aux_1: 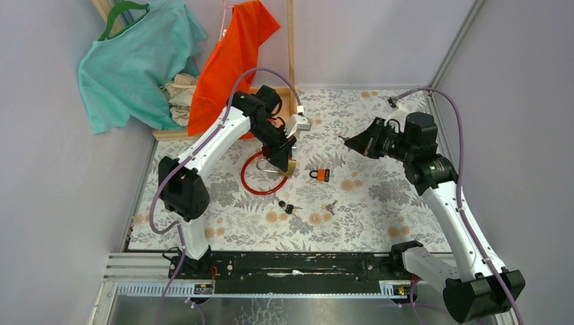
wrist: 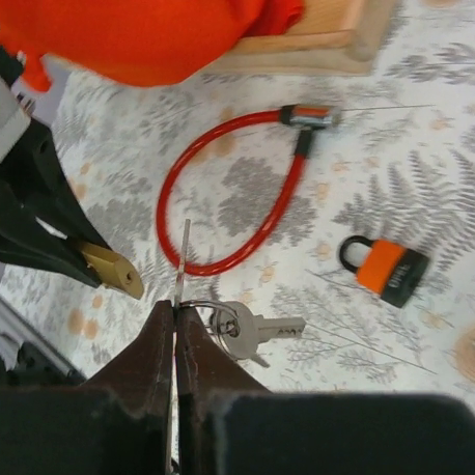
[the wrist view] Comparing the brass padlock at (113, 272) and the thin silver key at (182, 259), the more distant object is the thin silver key.
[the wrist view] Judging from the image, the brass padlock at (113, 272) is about 4.8cm long.
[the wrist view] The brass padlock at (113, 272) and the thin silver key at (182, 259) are 21.2cm apart.
